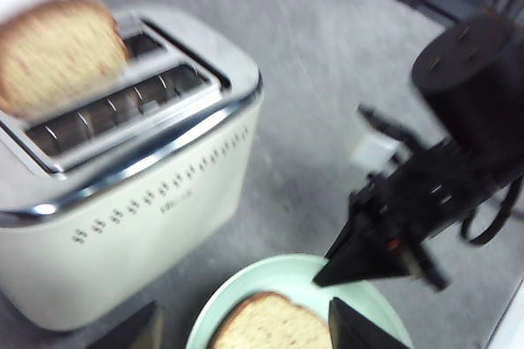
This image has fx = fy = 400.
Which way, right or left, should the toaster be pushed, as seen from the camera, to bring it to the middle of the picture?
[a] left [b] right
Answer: [b]
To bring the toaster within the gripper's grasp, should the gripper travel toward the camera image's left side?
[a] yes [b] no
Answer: [a]
